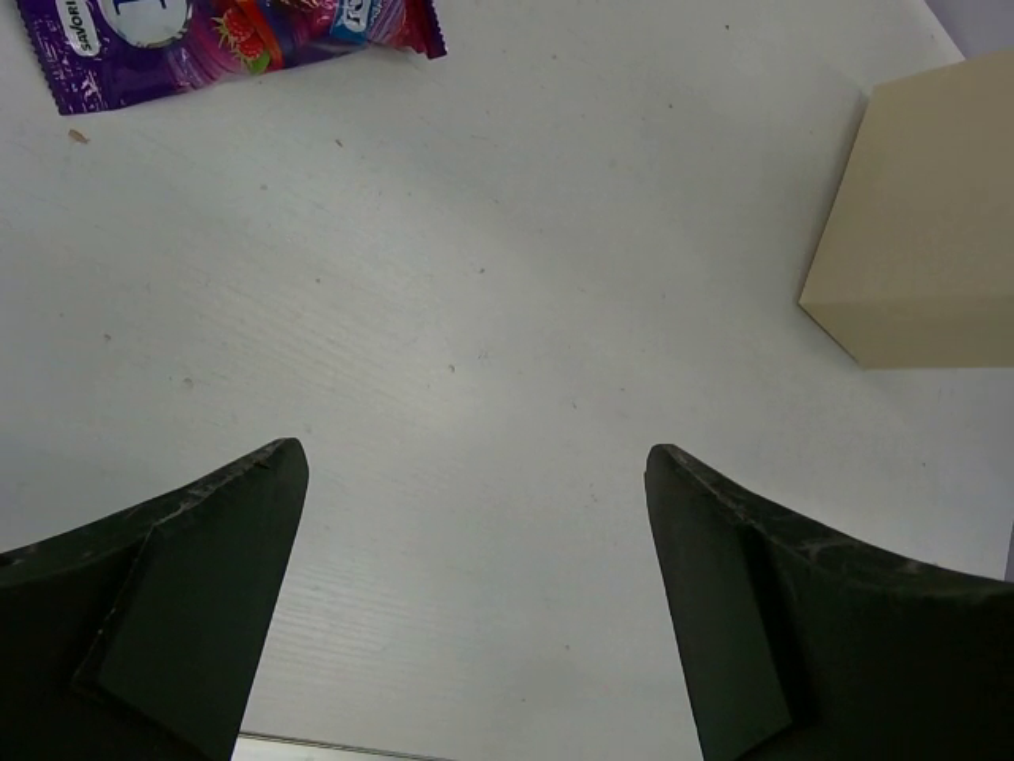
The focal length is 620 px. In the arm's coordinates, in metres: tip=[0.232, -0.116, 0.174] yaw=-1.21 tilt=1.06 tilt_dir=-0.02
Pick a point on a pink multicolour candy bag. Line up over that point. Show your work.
Pink multicolour candy bag: pixel (111, 54)
Going straight down, the gripper lands at: (295, 440)
Offset right in the picture ≈ -0.077 m
Offset up in the picture ≈ 0.153 m
Picture right, in the arm's axes = (cos(yaw), sin(yaw)) = (cos(-1.21), sin(-1.21)) = (0.353, -0.936)
Picture up, in the arm's axes = (-sin(yaw), cos(yaw)) = (0.936, 0.353)
Move = offset right * picture right + offset up * picture up = -0.077 * (0.353, -0.936) + 0.153 * (0.936, 0.353) = (0.116, 0.126) m
Goal = tip + move = (0.232, -0.116) + (0.116, 0.126) = (0.348, 0.010) m
Distance to move = sqrt(0.116^2 + 0.126^2) = 0.171 m
Lined up already (within 0.02 m)? 0.171 >= 0.02, so no
